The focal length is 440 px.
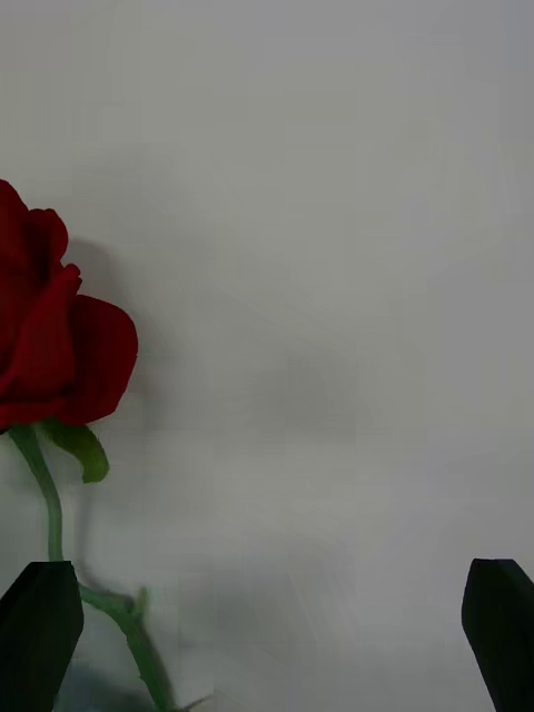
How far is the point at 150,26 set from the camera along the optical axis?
15.4cm

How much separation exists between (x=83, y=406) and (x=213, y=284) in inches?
2.30

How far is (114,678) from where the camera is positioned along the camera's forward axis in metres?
0.157

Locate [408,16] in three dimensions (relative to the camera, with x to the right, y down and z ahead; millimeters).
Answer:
(50, -116, 147)

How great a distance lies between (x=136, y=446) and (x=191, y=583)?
0.052 m

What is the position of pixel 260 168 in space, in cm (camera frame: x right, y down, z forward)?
(0.0, -6.6, 15.1)

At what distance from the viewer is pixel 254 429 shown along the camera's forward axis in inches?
5.99

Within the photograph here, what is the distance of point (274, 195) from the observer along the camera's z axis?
15.1cm

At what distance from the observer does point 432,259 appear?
0.147 metres

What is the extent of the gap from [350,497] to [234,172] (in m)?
0.120

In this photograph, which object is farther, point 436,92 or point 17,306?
point 436,92

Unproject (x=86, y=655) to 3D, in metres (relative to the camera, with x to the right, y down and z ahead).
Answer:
(-0.064, 0.109, 0.157)

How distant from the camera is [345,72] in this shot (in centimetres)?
14.9

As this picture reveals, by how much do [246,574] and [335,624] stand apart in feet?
0.116

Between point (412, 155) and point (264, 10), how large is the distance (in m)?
0.072

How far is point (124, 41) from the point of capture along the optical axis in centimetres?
15.4

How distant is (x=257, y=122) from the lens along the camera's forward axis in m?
0.151

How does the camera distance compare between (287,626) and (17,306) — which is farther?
(287,626)

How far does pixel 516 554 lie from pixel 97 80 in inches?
8.68

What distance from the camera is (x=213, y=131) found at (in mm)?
152

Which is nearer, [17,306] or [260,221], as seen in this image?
[17,306]
